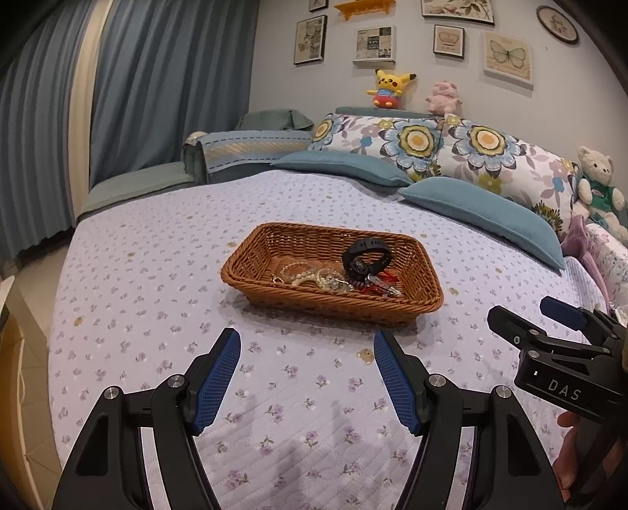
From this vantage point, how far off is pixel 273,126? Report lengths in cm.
Around 166.4 centimetres
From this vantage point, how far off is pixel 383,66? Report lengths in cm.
Around 104.9 centimetres
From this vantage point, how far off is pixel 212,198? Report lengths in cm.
Around 75.1 centimetres
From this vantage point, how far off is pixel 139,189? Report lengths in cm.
Around 99.0 centimetres
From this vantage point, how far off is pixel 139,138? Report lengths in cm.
Around 148.2 centimetres
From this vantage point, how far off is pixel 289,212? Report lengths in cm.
Around 64.9 centimetres
